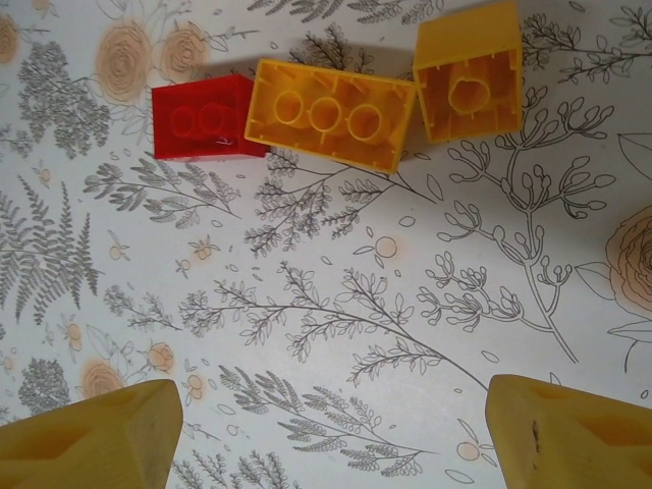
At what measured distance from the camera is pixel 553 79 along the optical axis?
0.449 ft

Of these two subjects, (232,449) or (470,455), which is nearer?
(470,455)

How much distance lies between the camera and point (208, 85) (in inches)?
6.54

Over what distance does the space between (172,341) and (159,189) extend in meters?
0.08

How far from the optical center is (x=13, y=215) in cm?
26.3

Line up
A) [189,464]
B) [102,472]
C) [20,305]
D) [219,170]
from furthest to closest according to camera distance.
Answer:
[20,305], [189,464], [219,170], [102,472]

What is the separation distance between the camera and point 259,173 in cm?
18.6

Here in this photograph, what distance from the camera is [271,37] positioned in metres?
0.18

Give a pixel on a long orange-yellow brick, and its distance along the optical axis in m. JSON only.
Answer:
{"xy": [331, 112], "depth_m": 0.151}

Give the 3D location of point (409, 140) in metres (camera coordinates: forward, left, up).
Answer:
(0.158, -0.032, 0.041)

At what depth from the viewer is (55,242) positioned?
9.79 inches

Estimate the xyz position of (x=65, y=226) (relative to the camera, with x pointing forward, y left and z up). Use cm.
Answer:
(24.3, 16.3, 1.1)

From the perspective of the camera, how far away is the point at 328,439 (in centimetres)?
18.6

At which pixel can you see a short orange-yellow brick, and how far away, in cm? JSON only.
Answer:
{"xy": [469, 71], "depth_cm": 12.7}

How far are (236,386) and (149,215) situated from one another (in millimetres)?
103

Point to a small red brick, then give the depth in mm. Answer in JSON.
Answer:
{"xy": [204, 117], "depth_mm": 169}

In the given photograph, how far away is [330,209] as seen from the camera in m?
0.17

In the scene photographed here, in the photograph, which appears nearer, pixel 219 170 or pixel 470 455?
pixel 470 455

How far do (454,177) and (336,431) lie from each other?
12.5 centimetres

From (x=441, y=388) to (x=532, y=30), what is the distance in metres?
0.14
